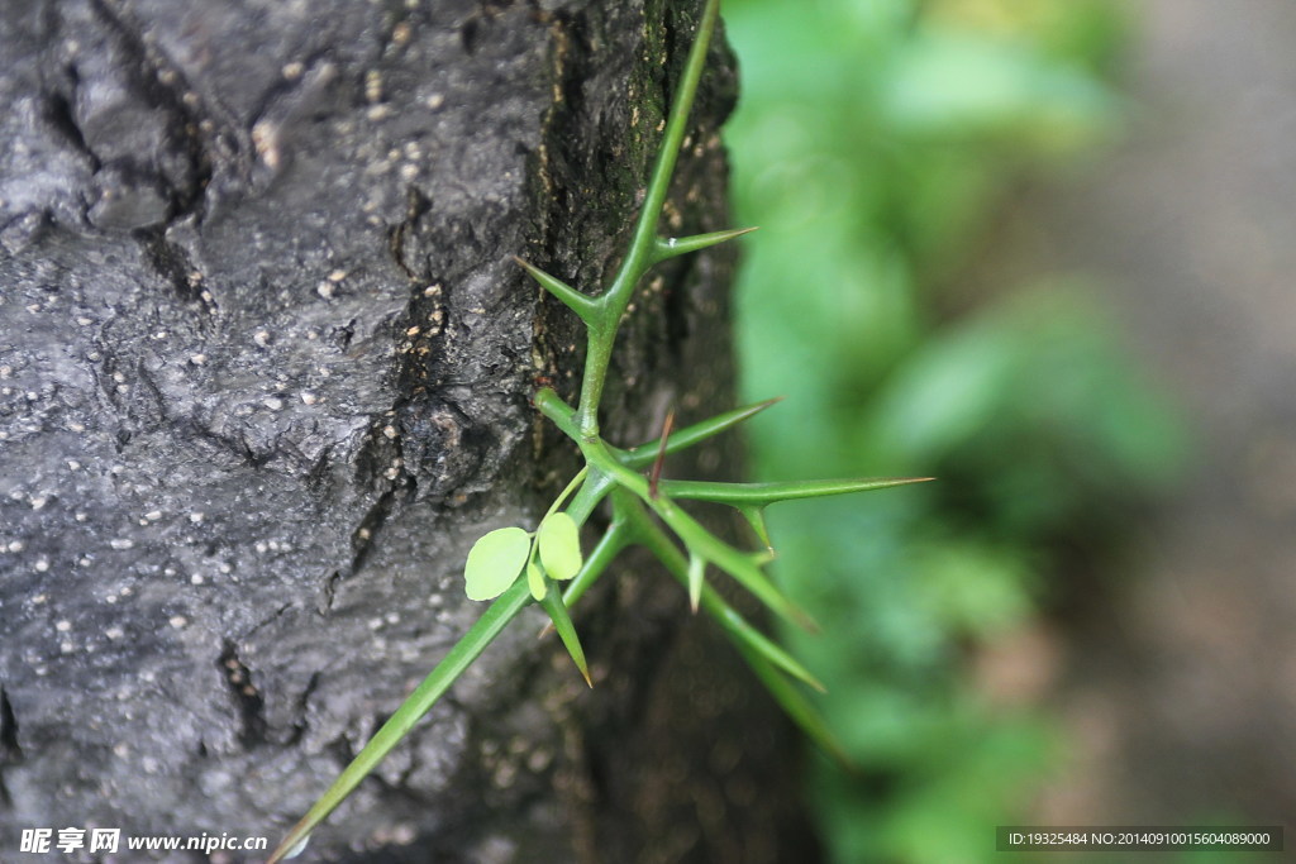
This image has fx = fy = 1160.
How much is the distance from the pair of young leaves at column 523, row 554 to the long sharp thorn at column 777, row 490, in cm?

4cm

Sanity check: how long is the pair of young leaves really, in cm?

2cm

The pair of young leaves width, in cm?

1cm

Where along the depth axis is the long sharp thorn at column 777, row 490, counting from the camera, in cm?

17cm

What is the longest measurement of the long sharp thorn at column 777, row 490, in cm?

4cm

